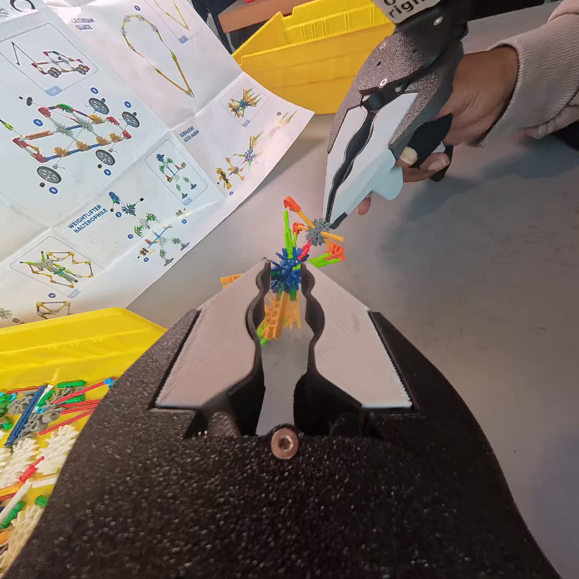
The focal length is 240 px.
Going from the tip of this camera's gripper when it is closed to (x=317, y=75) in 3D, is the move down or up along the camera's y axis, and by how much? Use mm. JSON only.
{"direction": "up", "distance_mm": 321}

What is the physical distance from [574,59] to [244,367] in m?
0.333

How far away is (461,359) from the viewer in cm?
18.2

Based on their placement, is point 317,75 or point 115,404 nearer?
point 115,404

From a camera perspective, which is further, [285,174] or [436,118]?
[285,174]

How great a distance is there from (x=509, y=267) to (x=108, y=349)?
34.5 cm

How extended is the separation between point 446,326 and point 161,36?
49.9 centimetres

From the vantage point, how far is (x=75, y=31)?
0.881ft

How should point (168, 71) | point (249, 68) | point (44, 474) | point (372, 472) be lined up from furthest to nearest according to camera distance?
point (249, 68), point (168, 71), point (44, 474), point (372, 472)

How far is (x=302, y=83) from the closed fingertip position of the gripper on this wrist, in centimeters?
40.8

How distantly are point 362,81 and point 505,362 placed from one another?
0.245 m

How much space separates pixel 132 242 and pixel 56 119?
14.3cm

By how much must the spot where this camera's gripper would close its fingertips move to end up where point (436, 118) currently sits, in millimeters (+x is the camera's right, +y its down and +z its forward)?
(107, -110, 24)

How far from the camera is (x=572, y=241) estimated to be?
7.98 inches

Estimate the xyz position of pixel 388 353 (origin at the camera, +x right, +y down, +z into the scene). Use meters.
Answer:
(0.032, 0.021, 0.079)

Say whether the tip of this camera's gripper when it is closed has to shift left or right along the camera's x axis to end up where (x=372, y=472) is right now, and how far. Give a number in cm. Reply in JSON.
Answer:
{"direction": "right", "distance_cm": 1.6}

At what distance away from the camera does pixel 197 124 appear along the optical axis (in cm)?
36.0

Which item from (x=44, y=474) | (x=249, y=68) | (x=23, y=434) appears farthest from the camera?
(x=249, y=68)

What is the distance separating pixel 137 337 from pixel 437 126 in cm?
27.4

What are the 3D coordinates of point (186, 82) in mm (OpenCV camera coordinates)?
(-149, -299, 352)

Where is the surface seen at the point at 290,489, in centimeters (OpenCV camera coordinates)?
(0.0, 3.7, 4.5)

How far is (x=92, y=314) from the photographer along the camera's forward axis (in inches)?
6.60

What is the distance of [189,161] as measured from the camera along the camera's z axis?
0.342 m

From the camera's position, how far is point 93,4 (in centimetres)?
28.7

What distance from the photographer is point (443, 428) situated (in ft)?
0.193

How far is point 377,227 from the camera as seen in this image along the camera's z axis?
269mm

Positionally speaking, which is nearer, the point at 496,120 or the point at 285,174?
the point at 496,120
